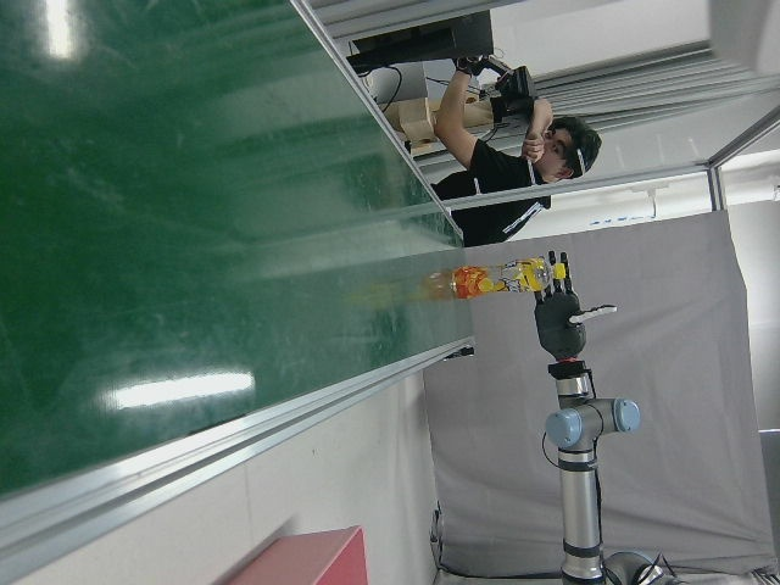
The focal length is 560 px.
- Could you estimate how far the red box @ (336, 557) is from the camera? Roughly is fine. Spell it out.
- Sixty centimetres.
